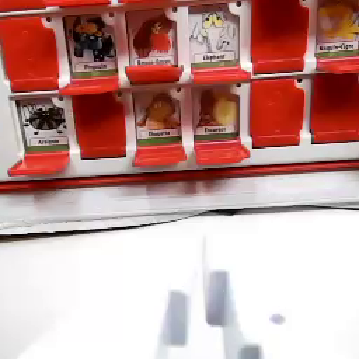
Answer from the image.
camera to the spot at (62, 164) distance pls
[A] 26mm
[B] 261mm
[C] 57mm
[D] 121mm
B
What's the distance to the spot at (336, 123) from the camera position?
[A] 272mm
[B] 141mm
A
Camera distance of the spot at (198, 324)?
[A] 578mm
[B] 266mm
B
